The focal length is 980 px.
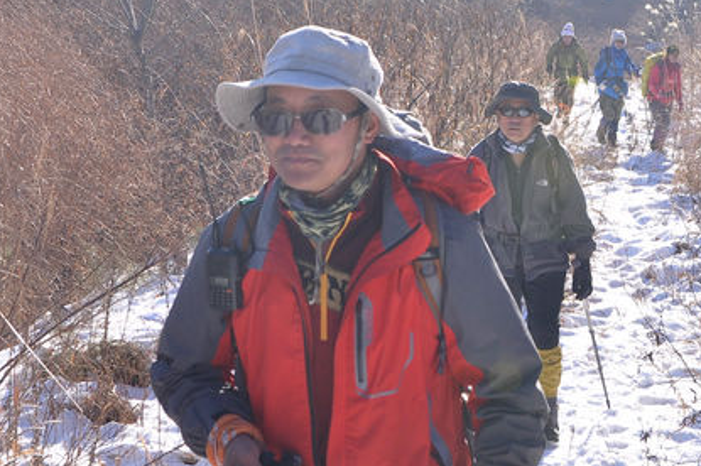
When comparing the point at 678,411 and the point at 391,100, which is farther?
the point at 391,100

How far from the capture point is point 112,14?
36.1 feet

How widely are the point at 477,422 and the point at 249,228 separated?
646 millimetres

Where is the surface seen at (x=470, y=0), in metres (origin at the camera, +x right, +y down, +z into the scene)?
(1.49, -2.84, 12.02)

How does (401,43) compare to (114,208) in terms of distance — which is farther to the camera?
(401,43)

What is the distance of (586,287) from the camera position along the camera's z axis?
523 cm

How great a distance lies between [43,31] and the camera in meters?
9.23

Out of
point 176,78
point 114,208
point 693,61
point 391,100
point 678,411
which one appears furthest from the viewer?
point 693,61

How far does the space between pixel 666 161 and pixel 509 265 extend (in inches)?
374

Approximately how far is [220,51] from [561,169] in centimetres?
433

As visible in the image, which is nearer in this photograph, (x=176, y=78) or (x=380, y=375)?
(x=380, y=375)

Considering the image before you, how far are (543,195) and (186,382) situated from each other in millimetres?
3217

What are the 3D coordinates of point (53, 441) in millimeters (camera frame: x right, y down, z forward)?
(-1360, 986, 4892)

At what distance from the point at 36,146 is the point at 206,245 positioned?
4.48 m

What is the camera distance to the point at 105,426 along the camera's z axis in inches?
197

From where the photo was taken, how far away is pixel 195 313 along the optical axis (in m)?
2.22

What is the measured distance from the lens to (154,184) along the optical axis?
24.6 ft

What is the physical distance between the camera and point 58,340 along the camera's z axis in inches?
211

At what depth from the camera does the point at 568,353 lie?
670cm

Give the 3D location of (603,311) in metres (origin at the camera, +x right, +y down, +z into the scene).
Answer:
(1.98, 0.61, 7.41)

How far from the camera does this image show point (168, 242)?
7.21 meters

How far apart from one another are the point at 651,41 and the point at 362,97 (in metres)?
28.1

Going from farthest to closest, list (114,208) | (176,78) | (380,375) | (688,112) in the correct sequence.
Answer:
1. (688,112)
2. (176,78)
3. (114,208)
4. (380,375)
